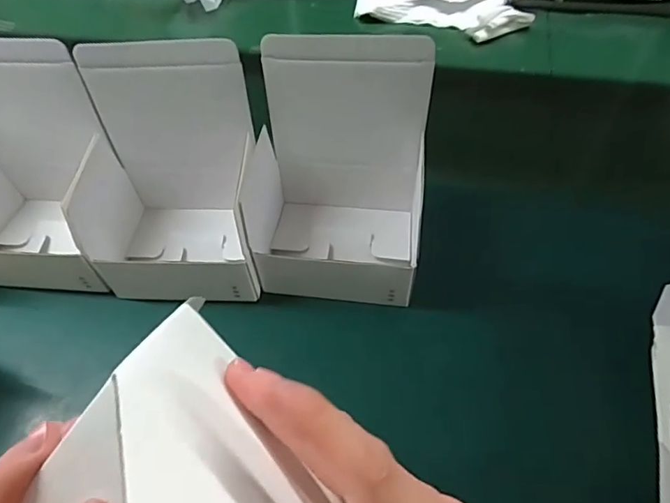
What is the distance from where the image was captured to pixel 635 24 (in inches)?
33.21

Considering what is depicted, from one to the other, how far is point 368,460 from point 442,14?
0.777 m

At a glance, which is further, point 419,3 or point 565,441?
point 419,3

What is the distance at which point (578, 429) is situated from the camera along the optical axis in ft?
1.539

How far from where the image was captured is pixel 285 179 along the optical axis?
52.8 centimetres

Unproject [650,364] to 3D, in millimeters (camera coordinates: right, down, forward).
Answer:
(251, 90, 427)

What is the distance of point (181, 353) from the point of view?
20.6 cm

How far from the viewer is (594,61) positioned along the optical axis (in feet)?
2.848

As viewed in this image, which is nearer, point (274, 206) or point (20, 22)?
point (274, 206)

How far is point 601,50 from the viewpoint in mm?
858

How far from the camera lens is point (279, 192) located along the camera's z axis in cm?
55.1

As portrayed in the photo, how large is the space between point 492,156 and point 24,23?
0.826 metres

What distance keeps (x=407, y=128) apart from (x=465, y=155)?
25.9 centimetres

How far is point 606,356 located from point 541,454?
110 millimetres

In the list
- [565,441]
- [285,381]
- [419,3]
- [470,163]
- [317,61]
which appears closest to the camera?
[285,381]

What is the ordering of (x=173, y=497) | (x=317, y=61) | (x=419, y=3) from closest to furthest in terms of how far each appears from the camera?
(x=173, y=497)
(x=317, y=61)
(x=419, y=3)

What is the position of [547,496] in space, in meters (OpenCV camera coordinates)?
(0.190, 0.220, 0.474)

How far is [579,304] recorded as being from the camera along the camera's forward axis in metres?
0.491

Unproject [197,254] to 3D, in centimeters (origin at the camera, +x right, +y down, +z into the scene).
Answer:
(-14.3, 0.4, 52.4)

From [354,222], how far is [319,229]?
37 mm

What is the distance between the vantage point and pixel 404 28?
2.625 ft

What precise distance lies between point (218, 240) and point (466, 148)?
352mm

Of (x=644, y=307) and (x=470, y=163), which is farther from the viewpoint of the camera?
(x=470, y=163)
